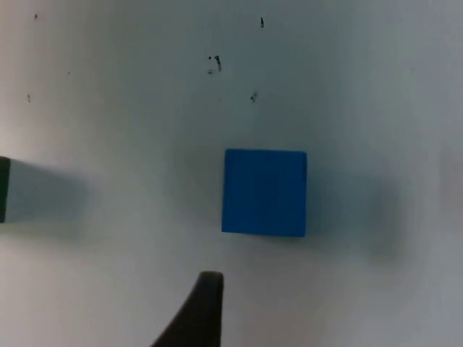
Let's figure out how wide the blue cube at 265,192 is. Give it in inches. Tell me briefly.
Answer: The physical width of the blue cube at 265,192 comes out to 1.9 inches.
